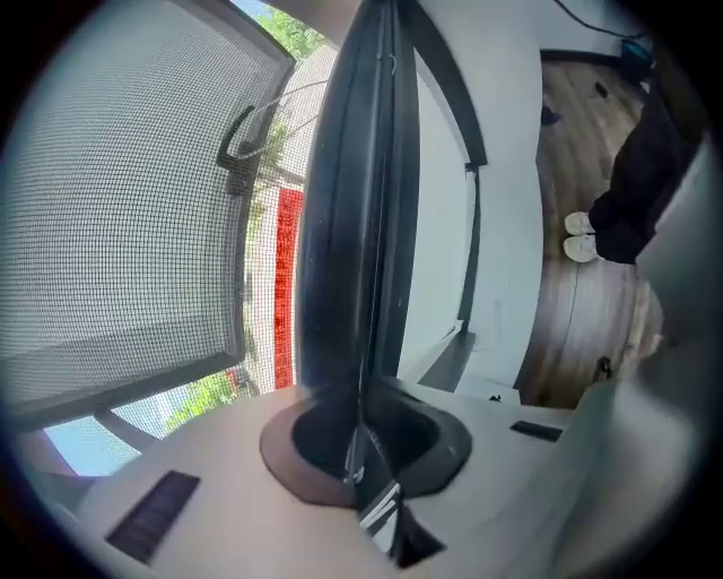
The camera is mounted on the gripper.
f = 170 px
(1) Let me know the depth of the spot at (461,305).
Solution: 77.5 cm
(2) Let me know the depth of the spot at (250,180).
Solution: 27.2 cm
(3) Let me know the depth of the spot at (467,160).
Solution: 66.8 cm
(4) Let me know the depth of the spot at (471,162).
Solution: 67.5 cm
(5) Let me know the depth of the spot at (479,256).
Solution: 72.5 cm
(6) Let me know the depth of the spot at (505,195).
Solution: 62.9 cm
